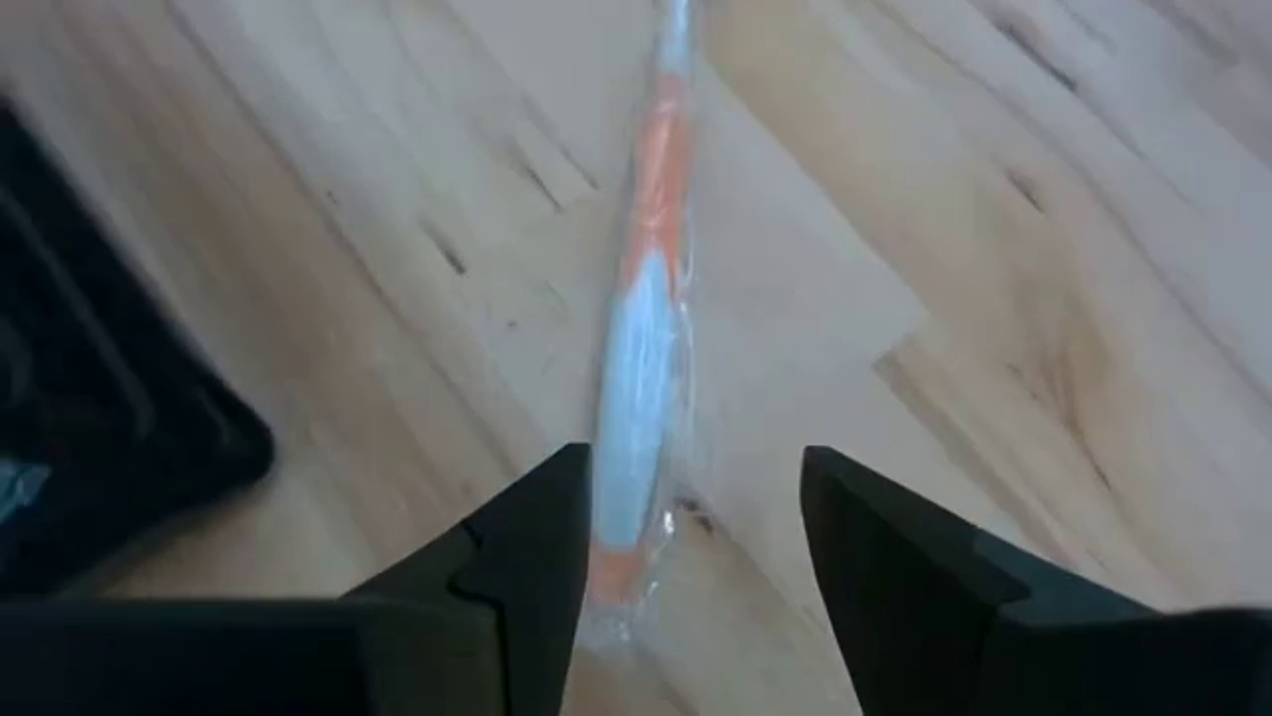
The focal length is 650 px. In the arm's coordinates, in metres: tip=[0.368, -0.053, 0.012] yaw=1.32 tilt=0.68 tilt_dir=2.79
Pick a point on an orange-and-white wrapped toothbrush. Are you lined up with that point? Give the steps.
Orange-and-white wrapped toothbrush: at (646, 358)
Going straight down, the gripper lands at: (676, 487)
Gap right in the picture: about -0.007 m
Gap up in the picture: about 0.026 m
Picture right, in the arm's axes = (cos(yaw), sin(yaw)) = (cos(1.32), sin(1.32)) = (0.248, 0.969)
Picture up, in the arm's axes = (-sin(yaw), cos(yaw)) = (-0.969, 0.248)
Move = gap right * picture right + gap up * picture up = -0.007 * (0.248, 0.969) + 0.026 * (-0.969, 0.248) = (-0.027, 0.000) m
Target = tip + move = (0.368, -0.053) + (-0.027, 0.000) = (0.341, -0.053) m
Distance to move = sqrt((-0.027)^2 + 0.000^2) = 0.027 m
Lined up (within 0.02 m)? 0.027 >= 0.02, so no
